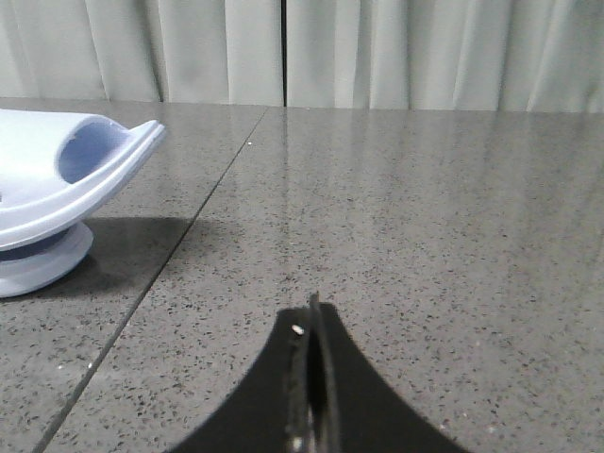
Report the point-to-point distance between the surface at [334, 398] and the surface at [261, 64]. Use cm.
69.2
Guess how far the surface at [450, 236] is from the lens. Use cm.
34.7
Would you say the surface at [551, 316] or the surface at [334, 398] is farther from the camera?
surface at [551, 316]
Quick one: depth of the surface at [343, 109] (cm)?
71.5
